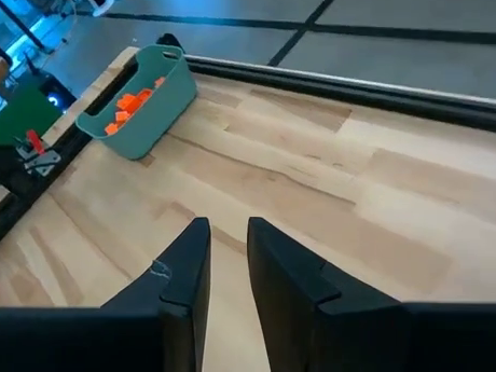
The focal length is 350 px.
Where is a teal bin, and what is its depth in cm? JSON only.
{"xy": [162, 63], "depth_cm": 65.9}
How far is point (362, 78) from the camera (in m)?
1.588
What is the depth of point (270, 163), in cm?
45.9
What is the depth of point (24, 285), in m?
0.555
